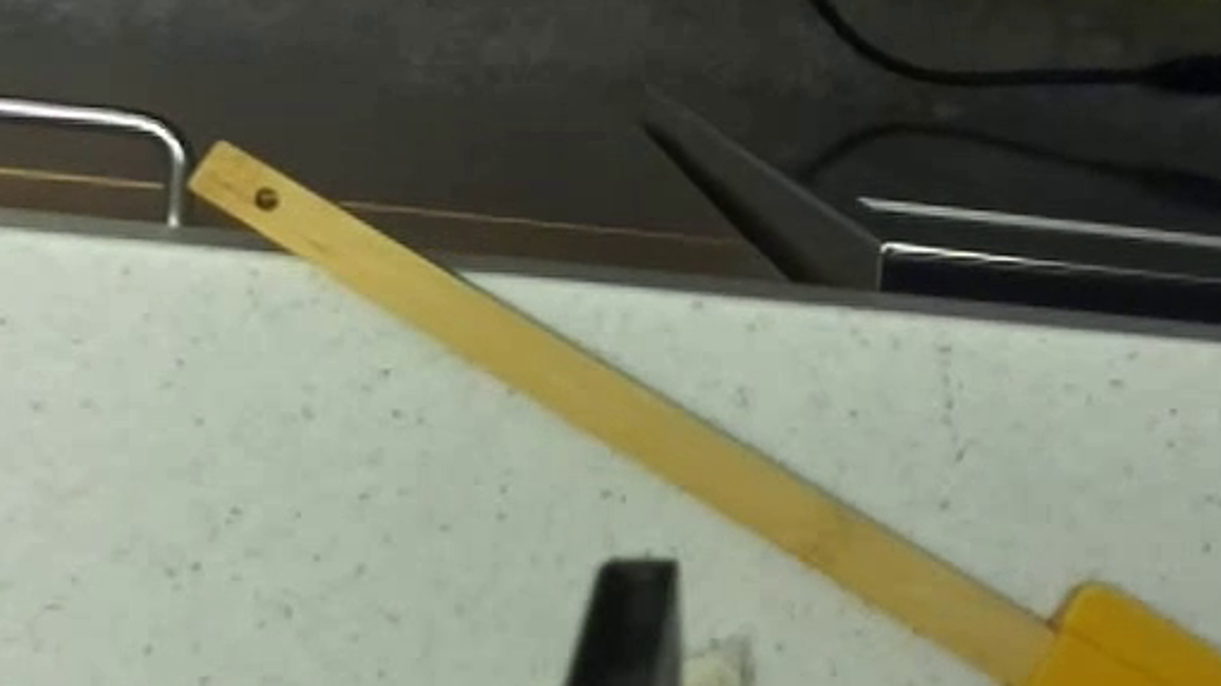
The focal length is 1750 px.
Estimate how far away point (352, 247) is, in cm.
37.4
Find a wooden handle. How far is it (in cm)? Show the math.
Pixel: (921, 589)
Edge pixels: (206, 158), (1040, 663)
Span in the image = √((1040 − 206)² + (663 − 158)²) = 975 px
Actual span ≈ 22.1 cm
Depth = focal length × actual span ÷ span in the image = 1750 × 22.1 ÷ 975 = 39.7 cm
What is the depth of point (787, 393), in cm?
40.0
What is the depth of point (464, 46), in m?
1.17
